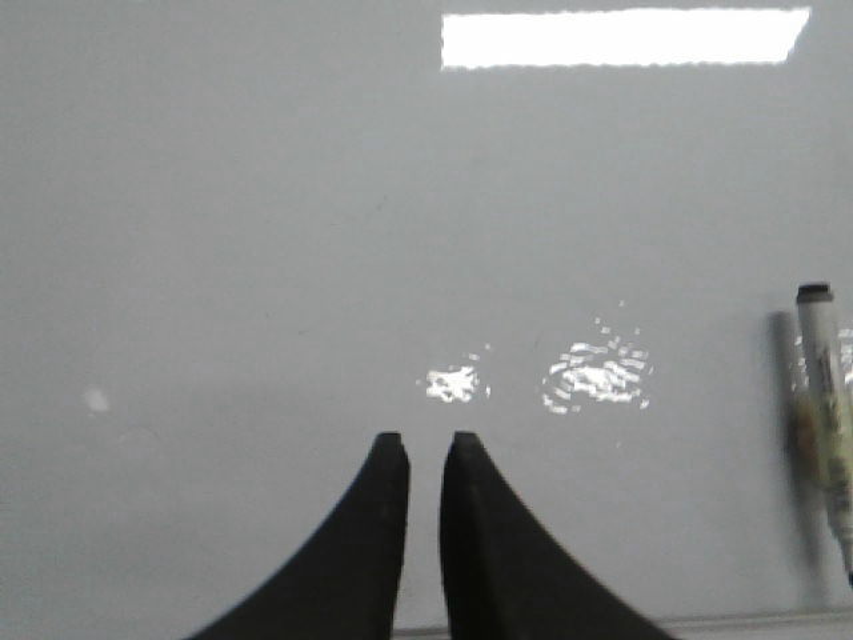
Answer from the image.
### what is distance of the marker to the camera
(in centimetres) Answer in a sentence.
Relative to the camera, the marker sits at a depth of 29.4 cm.

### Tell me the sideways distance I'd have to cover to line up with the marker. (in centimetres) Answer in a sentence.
Measured sideways from the fingers, the position of the marker is 18.2 cm to the right.

